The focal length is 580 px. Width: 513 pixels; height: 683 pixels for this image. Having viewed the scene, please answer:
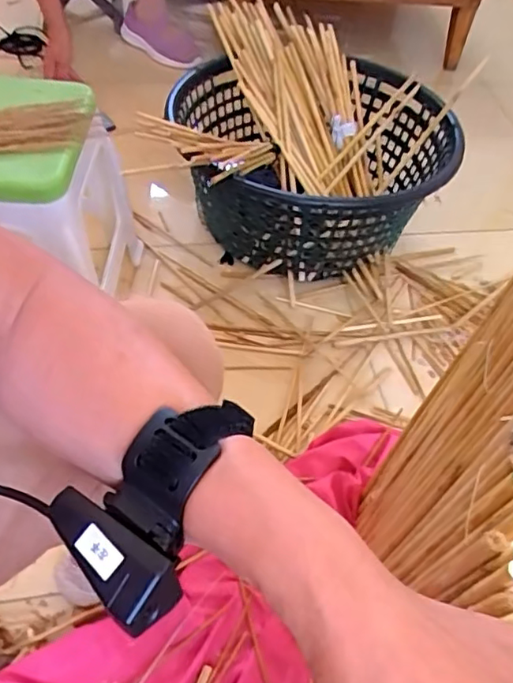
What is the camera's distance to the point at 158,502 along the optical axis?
0.858ft

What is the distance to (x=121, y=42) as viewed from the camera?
1567 millimetres

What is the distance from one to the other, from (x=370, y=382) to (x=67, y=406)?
0.702 metres

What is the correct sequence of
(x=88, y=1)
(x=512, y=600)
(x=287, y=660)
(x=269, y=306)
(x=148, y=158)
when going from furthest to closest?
(x=88, y=1) → (x=269, y=306) → (x=148, y=158) → (x=287, y=660) → (x=512, y=600)

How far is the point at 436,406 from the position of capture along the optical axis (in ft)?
1.806

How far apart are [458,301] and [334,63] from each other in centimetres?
52.8

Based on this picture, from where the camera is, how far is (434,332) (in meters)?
0.989

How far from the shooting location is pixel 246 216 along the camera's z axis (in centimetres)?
95.9

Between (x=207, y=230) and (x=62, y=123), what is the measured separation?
0.413 meters

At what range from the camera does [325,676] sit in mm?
212

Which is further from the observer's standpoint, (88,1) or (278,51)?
(88,1)

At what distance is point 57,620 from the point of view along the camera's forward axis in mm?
677

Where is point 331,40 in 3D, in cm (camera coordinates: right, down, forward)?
(14.8, -58.9, 112.9)

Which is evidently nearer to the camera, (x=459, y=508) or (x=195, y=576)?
(x=459, y=508)

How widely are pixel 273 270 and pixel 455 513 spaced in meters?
0.709

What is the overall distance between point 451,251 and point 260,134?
0.445m

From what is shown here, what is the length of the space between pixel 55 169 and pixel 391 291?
0.659 metres

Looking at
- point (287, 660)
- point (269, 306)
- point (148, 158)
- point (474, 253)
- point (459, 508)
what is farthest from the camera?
point (474, 253)

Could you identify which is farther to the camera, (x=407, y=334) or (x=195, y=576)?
(x=407, y=334)

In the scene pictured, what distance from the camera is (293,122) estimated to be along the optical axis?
110.2cm

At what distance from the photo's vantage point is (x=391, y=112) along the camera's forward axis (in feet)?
3.730

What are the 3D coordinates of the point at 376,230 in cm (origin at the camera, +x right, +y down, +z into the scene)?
(20.0, -18.4, 96.2)

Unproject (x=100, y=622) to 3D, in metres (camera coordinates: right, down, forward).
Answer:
(-0.175, 0.316, 0.660)
